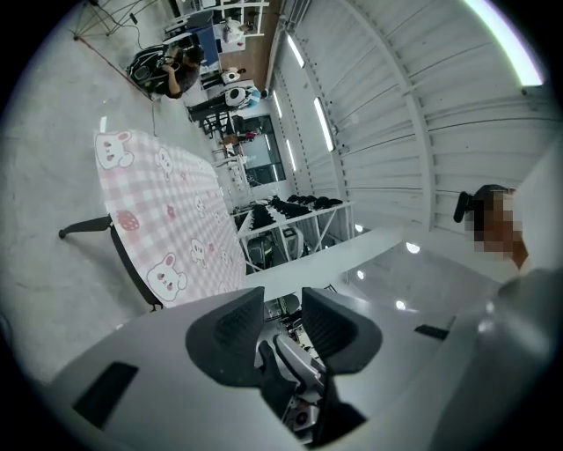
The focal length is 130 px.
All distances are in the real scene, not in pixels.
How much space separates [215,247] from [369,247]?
1658 millimetres

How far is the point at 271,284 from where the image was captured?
4.037 feet

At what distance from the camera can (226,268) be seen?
52.3cm

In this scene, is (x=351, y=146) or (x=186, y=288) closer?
(x=186, y=288)

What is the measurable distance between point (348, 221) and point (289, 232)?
78.4 cm

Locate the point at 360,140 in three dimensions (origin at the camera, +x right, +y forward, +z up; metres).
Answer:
(1.459, 2.037, 1.572)

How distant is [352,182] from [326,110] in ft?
5.998

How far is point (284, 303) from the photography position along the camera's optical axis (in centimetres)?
231.5

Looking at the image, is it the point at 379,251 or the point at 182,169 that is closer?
the point at 182,169

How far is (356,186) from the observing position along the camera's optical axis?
261.4 cm

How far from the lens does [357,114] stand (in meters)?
1.800

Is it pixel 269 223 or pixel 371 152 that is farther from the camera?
pixel 371 152

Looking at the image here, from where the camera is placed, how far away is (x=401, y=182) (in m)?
1.576

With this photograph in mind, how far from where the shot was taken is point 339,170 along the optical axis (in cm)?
292.7

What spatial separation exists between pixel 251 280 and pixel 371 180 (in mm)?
2602

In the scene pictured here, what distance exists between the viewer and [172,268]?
229mm

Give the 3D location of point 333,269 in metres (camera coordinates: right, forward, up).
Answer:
(0.546, 1.315, -0.486)

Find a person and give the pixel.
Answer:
(173,70)
